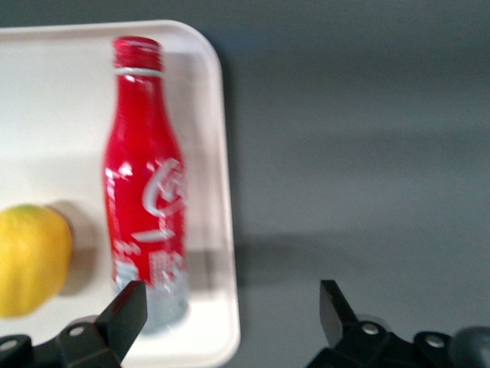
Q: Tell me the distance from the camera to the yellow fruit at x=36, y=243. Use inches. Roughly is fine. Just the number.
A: 8
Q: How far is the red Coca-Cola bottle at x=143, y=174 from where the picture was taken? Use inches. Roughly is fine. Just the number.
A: 7
